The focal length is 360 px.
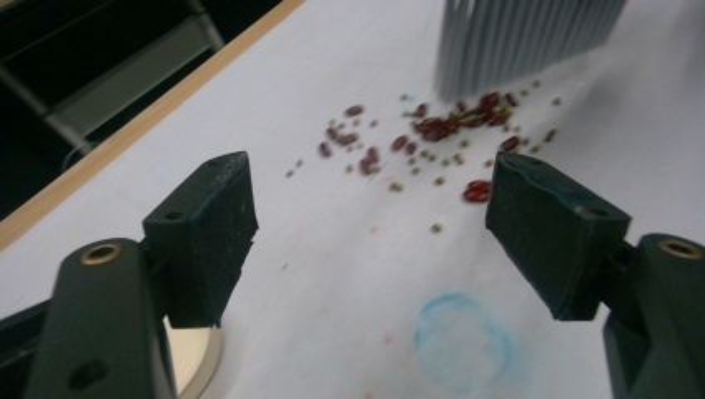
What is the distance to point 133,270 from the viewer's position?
0.07m

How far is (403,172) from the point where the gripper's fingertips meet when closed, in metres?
0.16

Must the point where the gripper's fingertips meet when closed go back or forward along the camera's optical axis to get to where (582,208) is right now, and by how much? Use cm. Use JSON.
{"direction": "back", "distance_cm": 3.1}

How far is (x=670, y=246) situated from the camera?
0.07m

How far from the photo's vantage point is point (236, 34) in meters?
1.74

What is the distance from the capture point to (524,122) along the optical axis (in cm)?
26.4

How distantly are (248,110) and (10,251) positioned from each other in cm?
25.2

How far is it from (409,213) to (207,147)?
223 millimetres

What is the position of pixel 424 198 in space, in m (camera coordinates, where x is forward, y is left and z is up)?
(0.244, -0.049, 0.001)

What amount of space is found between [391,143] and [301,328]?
0.15 metres

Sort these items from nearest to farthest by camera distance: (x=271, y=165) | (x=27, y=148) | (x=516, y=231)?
(x=516, y=231)
(x=271, y=165)
(x=27, y=148)

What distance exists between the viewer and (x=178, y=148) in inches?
14.43

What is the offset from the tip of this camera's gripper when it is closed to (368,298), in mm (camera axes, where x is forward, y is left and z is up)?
(101, -4, -62)

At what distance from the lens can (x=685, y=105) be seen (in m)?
0.24

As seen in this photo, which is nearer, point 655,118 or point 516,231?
point 516,231

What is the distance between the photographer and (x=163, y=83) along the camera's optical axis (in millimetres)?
1615

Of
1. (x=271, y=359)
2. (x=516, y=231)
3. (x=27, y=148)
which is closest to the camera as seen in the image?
(x=516, y=231)

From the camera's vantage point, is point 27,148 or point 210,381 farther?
point 27,148

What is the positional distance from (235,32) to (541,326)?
6.242 feet

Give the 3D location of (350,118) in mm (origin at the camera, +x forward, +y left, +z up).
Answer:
(323, 3, 72)

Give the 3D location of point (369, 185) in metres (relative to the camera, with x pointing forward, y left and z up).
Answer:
(0.265, -0.013, 0.011)

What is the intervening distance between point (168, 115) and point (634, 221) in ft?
1.46

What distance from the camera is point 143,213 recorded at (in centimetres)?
31.4

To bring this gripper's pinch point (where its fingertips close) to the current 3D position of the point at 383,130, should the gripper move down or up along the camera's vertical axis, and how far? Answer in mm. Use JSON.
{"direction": "up", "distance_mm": 53}

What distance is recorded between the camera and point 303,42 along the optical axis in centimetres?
44.8

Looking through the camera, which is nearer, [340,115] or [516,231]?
[516,231]

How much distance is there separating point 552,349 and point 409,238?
0.10m
